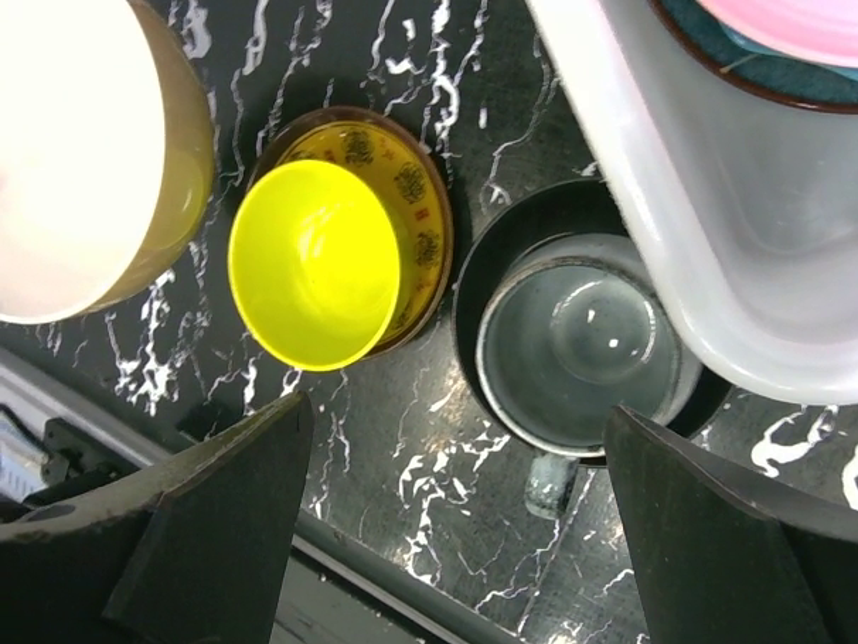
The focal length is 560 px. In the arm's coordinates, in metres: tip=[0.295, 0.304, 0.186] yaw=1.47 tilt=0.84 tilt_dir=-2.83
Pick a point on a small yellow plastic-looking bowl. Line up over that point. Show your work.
Small yellow plastic-looking bowl: at (313, 268)
Going straight down, the gripper lands at: (582, 345)
Offset right in the image ≈ -0.164 m
Offset up in the image ≈ 0.044 m
Image right, in the arm's axes = (cos(yaw), sin(yaw)) = (cos(1.47), sin(1.47)) = (0.101, 0.995)
Image up, in the arm's axes = (-sin(yaw), cos(yaw)) = (-0.995, 0.101)
Move = offset right × image right + offset up × image up = -0.164 × (0.101, 0.995) + 0.044 × (-0.995, 0.101) = (-0.060, -0.159) m
Target = tip + move = (0.295, 0.304) + (-0.060, -0.159) = (0.235, 0.145) m
Length of the move = √((-0.060)² + (-0.159)²) = 0.170 m
Lined up before the move (within 0.02 m)? 0.170 ≥ 0.02, so no
